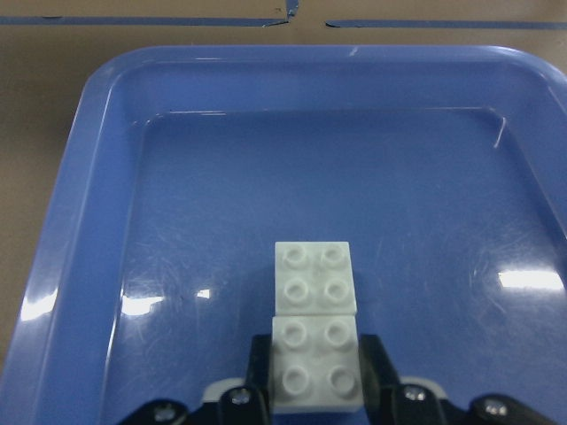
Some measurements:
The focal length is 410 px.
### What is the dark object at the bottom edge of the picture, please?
A robot gripper

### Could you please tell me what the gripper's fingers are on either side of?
A pale grey studded block

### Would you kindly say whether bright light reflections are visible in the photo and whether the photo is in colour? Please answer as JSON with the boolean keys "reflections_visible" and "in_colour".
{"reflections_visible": true, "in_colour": true}

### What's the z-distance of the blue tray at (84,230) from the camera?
It's roughly 17.0 cm from the lens.

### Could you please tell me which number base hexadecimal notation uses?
Base 16

